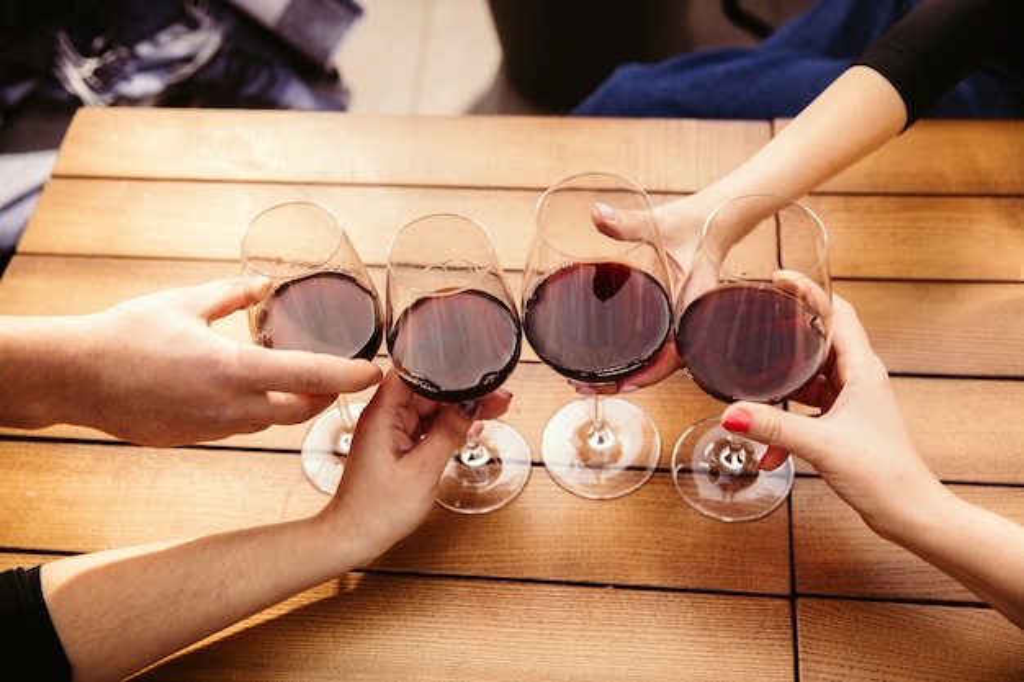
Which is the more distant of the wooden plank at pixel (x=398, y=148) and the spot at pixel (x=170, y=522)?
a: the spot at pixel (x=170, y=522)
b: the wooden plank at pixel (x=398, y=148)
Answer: b
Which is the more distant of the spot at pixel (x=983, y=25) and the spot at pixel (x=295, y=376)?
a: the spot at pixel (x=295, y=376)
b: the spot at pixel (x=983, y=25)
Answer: b
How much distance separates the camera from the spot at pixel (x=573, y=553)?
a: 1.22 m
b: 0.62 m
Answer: a
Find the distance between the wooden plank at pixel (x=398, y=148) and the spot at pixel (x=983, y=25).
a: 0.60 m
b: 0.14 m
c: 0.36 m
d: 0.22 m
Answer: a
